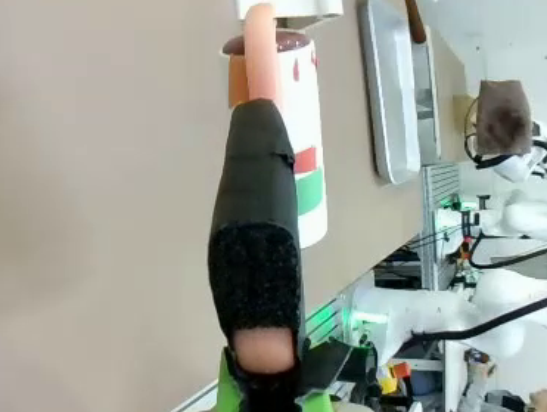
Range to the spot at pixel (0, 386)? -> Somewhere near 27.9 cm.
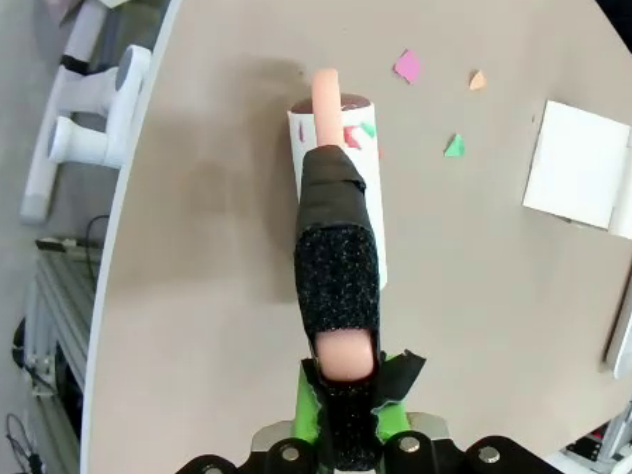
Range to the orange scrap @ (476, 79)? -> Somewhere near 35.1 cm.
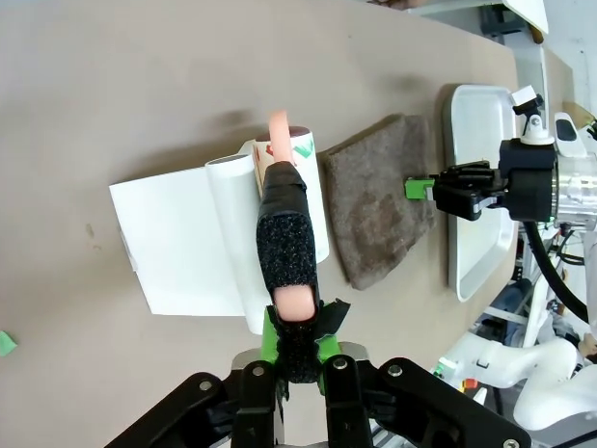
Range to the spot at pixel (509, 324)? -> Somewhere near 202.9 cm.
